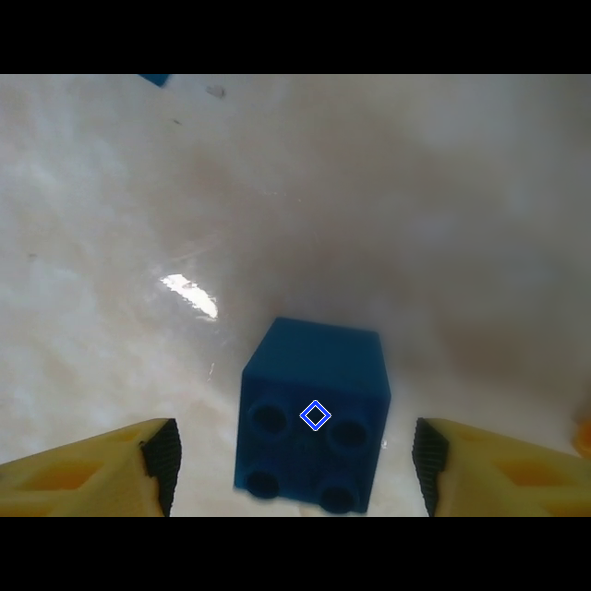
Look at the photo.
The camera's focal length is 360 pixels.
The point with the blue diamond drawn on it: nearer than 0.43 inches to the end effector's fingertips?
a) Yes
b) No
b
